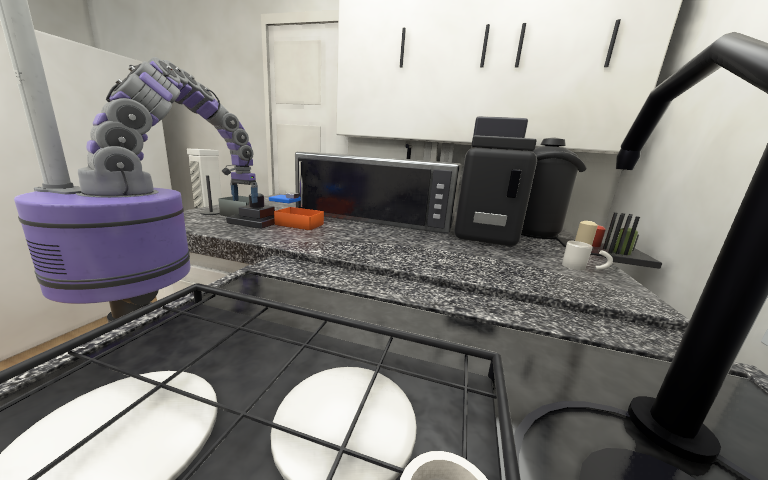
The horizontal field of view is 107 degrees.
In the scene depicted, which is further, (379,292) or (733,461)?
(379,292)

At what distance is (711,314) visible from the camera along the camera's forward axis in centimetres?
37.5

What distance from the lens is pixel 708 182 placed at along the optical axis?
1119 millimetres

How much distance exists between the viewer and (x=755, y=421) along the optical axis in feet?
1.561

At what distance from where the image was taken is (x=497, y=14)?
1.512 m

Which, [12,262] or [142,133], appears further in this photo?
[12,262]

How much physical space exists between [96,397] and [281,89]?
2.162m

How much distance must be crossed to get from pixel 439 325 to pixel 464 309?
10.5 cm

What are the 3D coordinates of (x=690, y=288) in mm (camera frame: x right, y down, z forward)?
(1207, 191, 1127)

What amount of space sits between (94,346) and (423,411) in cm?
59.9

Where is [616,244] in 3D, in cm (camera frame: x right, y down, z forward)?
(108.8, 2.1, 133.8)

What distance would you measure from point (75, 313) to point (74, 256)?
6.291 ft

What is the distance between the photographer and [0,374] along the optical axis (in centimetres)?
38.4

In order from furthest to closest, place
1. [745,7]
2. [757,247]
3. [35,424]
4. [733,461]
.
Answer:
[745,7] → [733,461] → [35,424] → [757,247]

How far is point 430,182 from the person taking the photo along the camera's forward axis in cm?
142.3

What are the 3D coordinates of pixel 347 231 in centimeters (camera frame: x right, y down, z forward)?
(-17.7, -4.1, 139.1)

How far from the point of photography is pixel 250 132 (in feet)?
7.925

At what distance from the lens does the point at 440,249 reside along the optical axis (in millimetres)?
1225

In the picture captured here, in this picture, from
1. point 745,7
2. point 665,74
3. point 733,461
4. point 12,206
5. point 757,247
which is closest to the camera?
point 757,247

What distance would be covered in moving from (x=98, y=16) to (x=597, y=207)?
4.352 m

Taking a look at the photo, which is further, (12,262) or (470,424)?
(12,262)

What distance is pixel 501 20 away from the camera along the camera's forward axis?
1.514 meters

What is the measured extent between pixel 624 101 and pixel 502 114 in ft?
1.896
